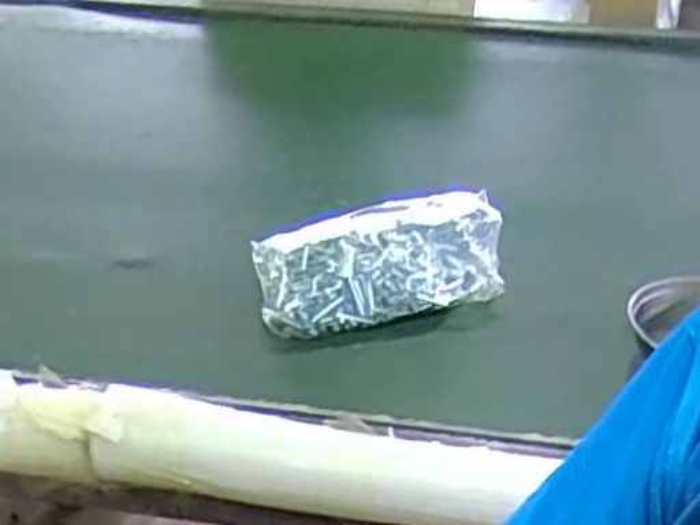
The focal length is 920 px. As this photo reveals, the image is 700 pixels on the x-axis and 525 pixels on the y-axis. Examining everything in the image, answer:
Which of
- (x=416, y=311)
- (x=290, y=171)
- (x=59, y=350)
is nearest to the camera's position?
(x=416, y=311)

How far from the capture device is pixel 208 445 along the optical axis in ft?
2.59

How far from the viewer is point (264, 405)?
33.58 inches

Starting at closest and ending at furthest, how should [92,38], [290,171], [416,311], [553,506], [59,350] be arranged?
1. [553,506]
2. [416,311]
3. [59,350]
4. [290,171]
5. [92,38]

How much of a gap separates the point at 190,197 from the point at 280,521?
522mm

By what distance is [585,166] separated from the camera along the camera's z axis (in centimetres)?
133.8

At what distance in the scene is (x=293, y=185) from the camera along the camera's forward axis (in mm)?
1357

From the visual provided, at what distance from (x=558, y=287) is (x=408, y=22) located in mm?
785

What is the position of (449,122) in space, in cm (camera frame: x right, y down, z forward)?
(15.3, -21.7, 142.0)

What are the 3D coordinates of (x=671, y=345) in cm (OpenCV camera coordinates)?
(10.0, 2.6, 28.3)

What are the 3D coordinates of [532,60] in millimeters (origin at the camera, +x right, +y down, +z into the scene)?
(282, -312, 1415)

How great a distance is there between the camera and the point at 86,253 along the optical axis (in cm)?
105.8

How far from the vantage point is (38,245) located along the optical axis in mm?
1088

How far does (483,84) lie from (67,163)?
24.42 inches

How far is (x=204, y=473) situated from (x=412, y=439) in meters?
0.18

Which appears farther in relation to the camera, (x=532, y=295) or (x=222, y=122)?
(x=222, y=122)

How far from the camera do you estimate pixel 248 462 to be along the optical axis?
2.562 feet

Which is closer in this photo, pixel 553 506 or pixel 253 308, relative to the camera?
pixel 553 506

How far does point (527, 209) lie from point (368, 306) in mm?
437

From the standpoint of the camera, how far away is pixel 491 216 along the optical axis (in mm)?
1014

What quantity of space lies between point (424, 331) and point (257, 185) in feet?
1.47

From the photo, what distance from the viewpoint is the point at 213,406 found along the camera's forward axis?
824 mm

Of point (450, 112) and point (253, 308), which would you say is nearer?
point (253, 308)
